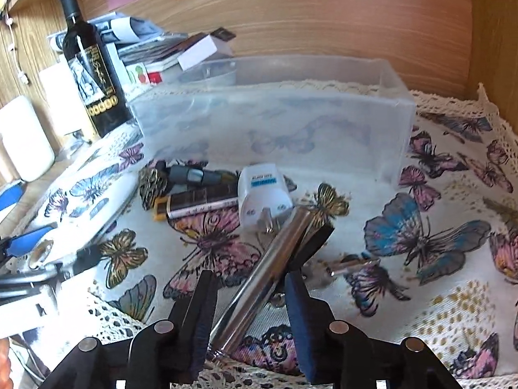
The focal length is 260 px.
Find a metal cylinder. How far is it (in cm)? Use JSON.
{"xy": [229, 332], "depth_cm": 11.3}
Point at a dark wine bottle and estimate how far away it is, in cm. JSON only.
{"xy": [84, 50], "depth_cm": 26.6}
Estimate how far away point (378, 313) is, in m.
0.117
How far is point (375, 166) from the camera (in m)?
0.185
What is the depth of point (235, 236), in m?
0.174
